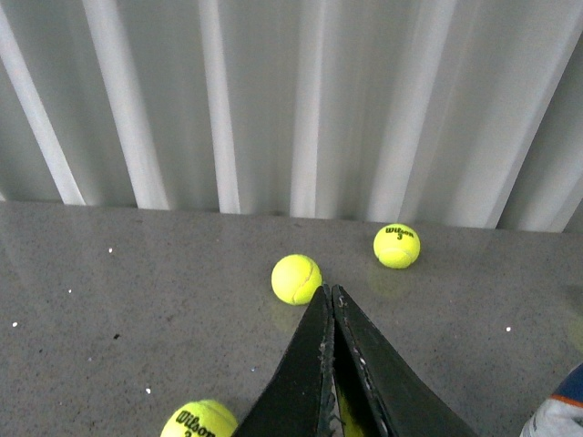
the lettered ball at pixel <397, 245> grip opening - 6.8 cm
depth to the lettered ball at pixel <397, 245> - 53.4 cm
